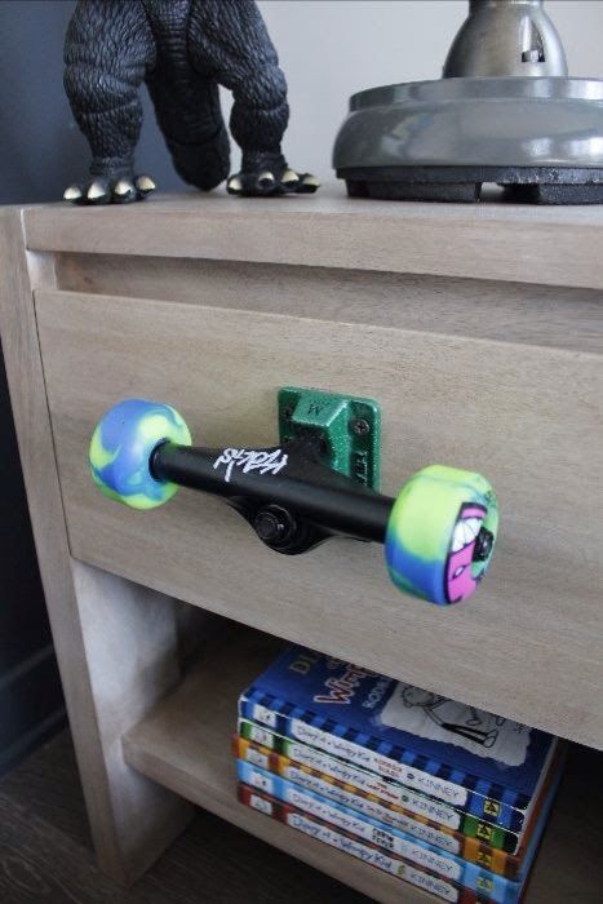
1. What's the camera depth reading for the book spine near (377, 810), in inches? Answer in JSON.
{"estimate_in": 26.7}
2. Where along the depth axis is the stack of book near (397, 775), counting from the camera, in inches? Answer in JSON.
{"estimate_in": 26.1}
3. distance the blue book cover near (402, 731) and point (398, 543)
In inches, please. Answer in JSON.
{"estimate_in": 9.4}
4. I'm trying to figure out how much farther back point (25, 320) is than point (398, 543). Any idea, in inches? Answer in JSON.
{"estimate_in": 7.1}
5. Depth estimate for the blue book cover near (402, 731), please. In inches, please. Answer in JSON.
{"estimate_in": 26.8}
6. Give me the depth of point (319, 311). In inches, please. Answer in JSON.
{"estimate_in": 22.1}
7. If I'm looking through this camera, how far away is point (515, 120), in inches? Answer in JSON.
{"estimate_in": 21.7}
